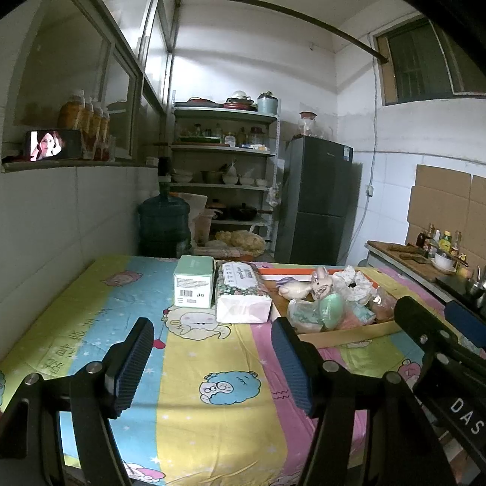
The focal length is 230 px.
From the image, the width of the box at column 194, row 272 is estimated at 0.066 meters.
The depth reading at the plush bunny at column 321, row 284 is 0.402 meters.
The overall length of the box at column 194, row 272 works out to 0.099 meters.
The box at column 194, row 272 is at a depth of 0.385 meters.
